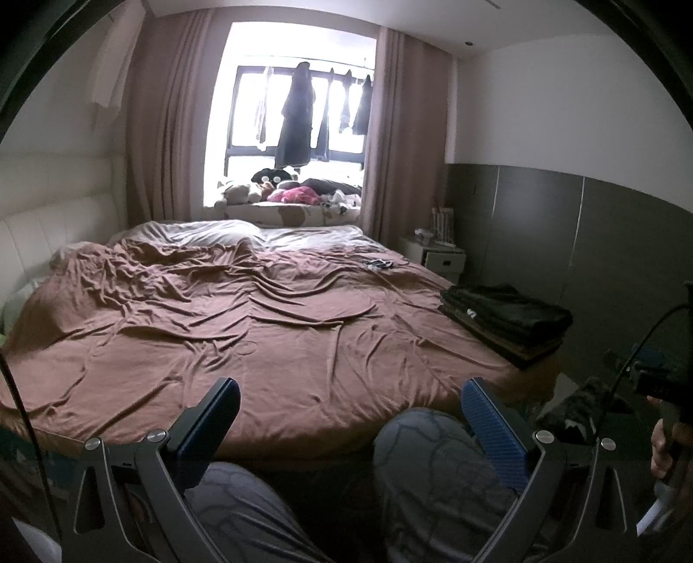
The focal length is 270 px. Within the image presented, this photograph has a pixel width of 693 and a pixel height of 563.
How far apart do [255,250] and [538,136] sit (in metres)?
1.815

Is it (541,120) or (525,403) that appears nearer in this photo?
(525,403)

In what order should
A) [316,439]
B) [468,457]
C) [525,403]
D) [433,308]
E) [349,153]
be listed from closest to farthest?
[468,457]
[316,439]
[525,403]
[433,308]
[349,153]

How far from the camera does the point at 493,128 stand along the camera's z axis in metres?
1.413

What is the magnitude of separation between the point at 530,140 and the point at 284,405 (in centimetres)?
190.0

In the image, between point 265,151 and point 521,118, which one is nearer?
point 521,118

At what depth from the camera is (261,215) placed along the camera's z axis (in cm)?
175.2

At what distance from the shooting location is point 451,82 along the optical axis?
62.12 inches

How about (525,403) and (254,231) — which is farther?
(254,231)

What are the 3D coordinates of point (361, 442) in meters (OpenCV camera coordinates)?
(0.018, 0.226, 0.369)

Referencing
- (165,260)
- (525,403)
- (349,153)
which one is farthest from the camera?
(349,153)

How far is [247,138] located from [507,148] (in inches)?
81.83

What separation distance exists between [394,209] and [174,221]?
155.9cm

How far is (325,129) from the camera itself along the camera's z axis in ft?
6.651

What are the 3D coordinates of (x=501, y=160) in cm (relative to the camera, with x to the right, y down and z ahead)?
(105.8, -95.8, 143.2)

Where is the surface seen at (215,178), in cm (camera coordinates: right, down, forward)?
(-100.9, -89.8, 165.3)

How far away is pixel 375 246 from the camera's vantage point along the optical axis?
1.438 metres

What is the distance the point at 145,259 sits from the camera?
2.951 ft

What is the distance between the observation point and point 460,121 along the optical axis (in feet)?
5.494

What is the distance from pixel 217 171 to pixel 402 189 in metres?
1.428

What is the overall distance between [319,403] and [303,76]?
7.956ft

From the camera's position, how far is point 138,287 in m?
0.714

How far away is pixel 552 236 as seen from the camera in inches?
46.85
